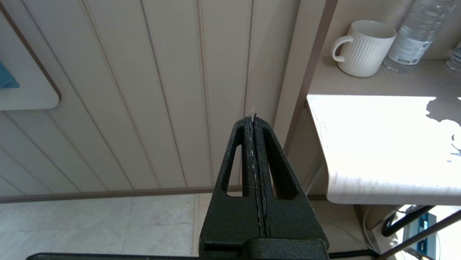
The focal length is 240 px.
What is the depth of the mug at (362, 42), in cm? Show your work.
Physical span ≈ 12.4 cm
Edge pixels: (346, 73), (374, 21)
Apparent span = √((374 - 346)² + (73 - 21)²) = 59 px
Distance = focal length × physical span / apparent span = 240 × 12.4 / 59 = 50.4 cm
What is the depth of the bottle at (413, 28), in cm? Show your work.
Physical span ≈ 6.9 cm
Edge pixels: (403, 22), (432, 40)
Apparent span = √((432 - 403)² + (40 - 22)²) = 34 px
Distance = focal length × physical span / apparent span = 240 × 6.9 / 34 = 48.7 cm
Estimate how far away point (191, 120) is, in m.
0.787
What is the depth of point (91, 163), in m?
0.929
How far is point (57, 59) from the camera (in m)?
0.610
